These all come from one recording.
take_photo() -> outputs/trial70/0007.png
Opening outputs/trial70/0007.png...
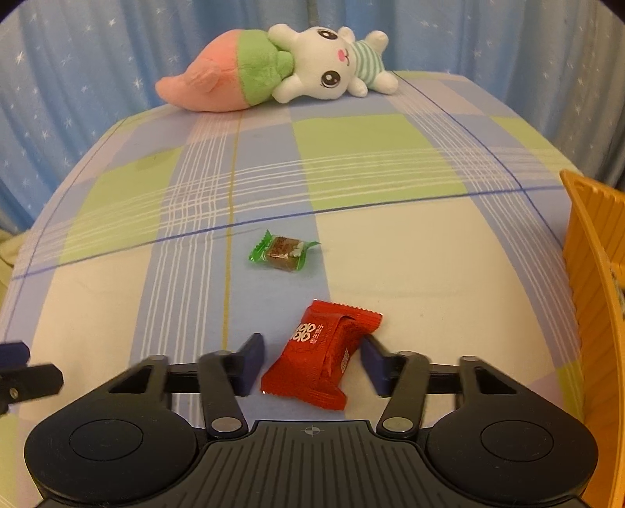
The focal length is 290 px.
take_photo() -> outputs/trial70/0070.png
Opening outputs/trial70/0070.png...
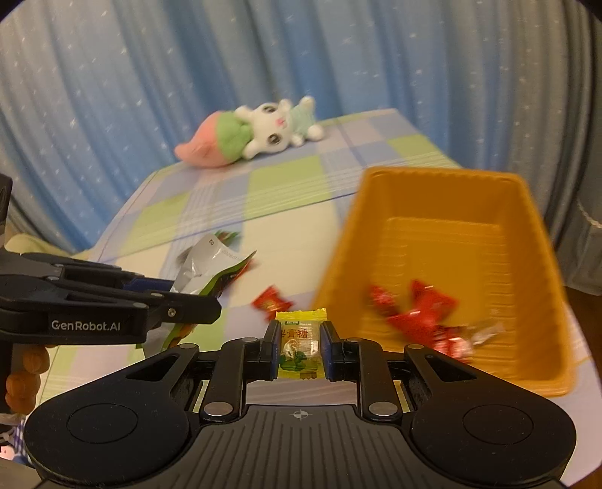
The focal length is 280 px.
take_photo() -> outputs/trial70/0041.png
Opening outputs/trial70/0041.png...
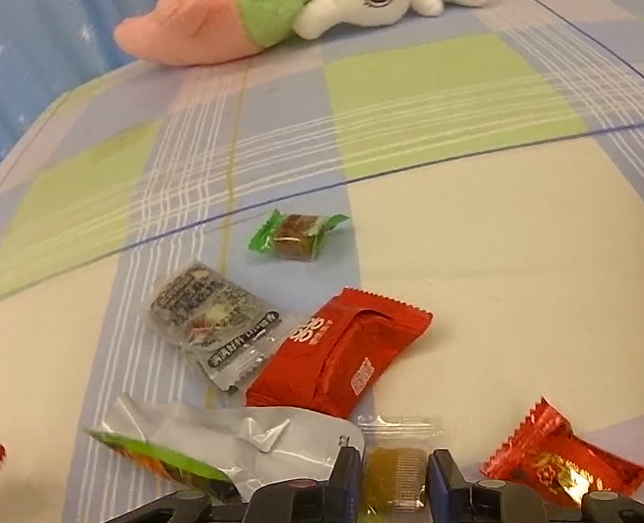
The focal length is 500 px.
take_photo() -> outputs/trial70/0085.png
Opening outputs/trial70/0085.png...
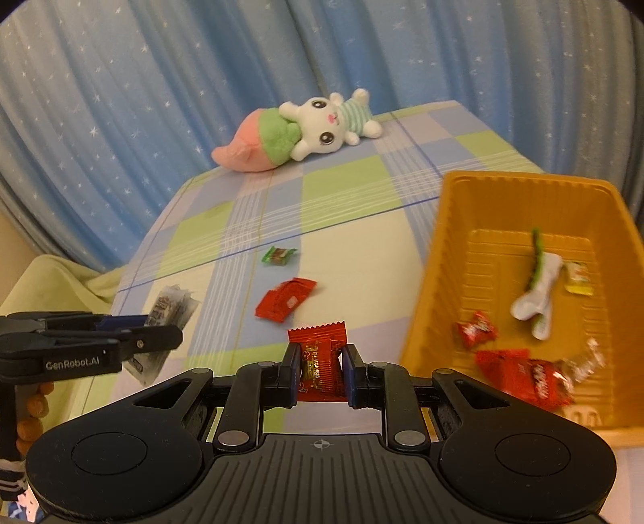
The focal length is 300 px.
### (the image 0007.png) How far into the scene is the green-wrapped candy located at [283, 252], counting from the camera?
About 202 mm

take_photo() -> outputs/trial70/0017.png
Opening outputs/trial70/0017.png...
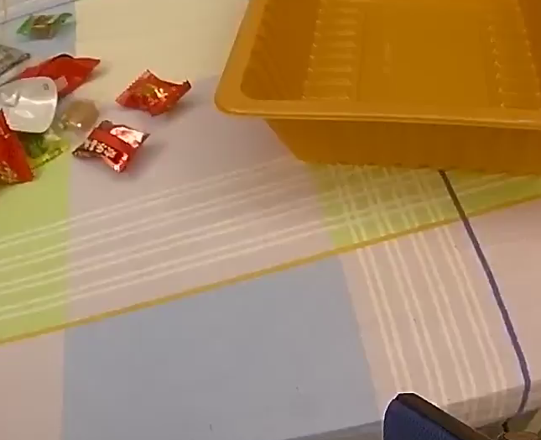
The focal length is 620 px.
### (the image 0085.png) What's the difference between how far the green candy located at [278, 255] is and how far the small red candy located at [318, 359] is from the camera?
About 254 mm

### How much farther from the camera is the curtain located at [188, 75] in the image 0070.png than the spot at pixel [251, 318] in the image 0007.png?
496 mm

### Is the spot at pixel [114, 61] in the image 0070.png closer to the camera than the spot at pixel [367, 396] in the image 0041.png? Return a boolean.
False

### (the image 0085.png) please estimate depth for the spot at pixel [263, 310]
About 334 mm

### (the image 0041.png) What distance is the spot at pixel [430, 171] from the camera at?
About 275 mm

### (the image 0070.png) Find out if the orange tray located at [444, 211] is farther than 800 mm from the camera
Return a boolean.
False

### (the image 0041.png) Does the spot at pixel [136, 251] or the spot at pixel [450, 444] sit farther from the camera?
The spot at pixel [136, 251]

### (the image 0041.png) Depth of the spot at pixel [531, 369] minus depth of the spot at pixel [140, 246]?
About -130 mm

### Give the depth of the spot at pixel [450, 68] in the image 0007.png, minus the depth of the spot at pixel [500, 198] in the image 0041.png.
252 mm

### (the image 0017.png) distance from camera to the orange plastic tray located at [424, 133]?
About 318 mm

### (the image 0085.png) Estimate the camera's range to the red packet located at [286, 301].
About 330 mm

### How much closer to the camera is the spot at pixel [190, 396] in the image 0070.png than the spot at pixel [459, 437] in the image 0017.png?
30 mm

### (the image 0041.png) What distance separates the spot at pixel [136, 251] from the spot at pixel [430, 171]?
About 182 mm

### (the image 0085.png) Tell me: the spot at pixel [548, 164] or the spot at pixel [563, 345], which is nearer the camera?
The spot at pixel [563, 345]

